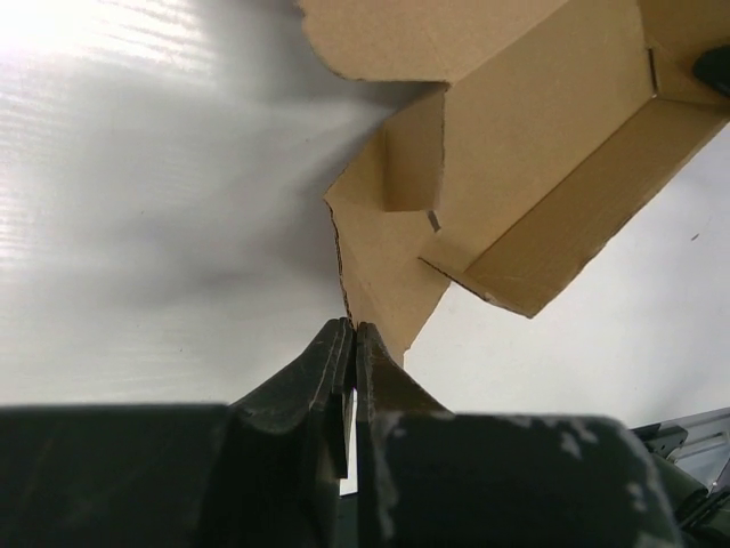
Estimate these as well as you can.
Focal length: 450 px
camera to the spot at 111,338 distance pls 18.2cm
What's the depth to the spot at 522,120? 22.8cm
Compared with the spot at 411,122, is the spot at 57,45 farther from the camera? No
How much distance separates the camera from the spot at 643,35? 24.9cm
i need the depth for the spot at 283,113 18.1cm
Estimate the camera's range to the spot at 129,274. 17.6cm
